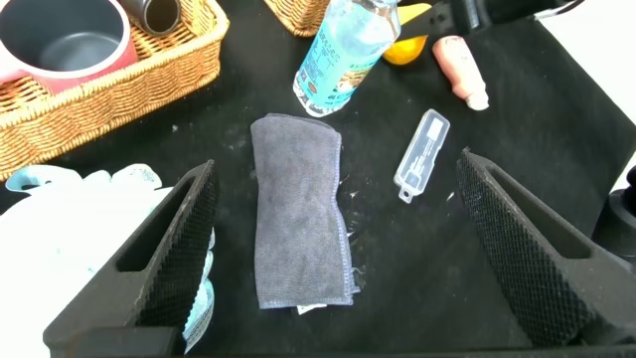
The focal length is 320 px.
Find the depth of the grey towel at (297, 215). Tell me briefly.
29 centimeters.
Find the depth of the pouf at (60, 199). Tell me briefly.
19 centimeters.
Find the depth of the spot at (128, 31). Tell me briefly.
25 centimeters.
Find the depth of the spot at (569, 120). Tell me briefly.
54 centimeters.
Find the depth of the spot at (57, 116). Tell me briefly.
24 centimeters.
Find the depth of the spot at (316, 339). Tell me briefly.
28 centimeters.
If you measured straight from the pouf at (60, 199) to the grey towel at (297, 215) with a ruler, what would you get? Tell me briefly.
Straight line: 17 centimeters.
